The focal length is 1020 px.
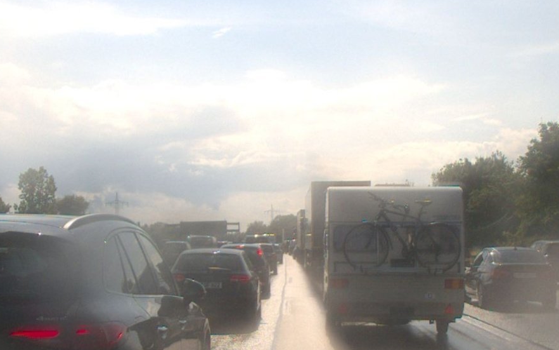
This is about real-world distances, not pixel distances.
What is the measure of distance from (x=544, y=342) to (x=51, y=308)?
12.6m

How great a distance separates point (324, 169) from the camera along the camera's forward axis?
4411cm

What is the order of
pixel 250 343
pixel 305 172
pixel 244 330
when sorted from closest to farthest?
1. pixel 250 343
2. pixel 244 330
3. pixel 305 172

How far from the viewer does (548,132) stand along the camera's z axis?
6454 centimetres

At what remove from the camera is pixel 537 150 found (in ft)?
212

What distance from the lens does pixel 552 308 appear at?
24.0m

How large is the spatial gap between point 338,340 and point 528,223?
58.7 m

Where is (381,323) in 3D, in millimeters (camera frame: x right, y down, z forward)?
(1633, 2259, 16346)

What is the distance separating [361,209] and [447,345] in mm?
2394

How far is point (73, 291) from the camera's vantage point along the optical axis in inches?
187

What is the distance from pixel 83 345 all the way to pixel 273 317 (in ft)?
54.4

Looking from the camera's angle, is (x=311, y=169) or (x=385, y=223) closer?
(x=385, y=223)

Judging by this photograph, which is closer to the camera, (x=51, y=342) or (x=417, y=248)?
(x=51, y=342)

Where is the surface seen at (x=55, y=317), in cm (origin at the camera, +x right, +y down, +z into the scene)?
(-102, 61, 459)

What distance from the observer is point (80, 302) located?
4645mm

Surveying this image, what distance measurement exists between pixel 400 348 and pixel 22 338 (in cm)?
1152

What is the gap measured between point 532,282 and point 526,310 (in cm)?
70

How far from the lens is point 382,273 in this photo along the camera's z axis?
51.5 feet

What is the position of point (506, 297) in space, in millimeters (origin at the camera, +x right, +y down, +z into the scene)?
(5193, 2672, 23533)

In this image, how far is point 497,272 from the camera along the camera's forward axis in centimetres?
2368

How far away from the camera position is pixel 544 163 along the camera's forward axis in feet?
205

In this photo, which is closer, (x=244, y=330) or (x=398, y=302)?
(x=398, y=302)

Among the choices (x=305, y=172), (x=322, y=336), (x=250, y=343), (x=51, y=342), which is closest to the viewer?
(x=51, y=342)
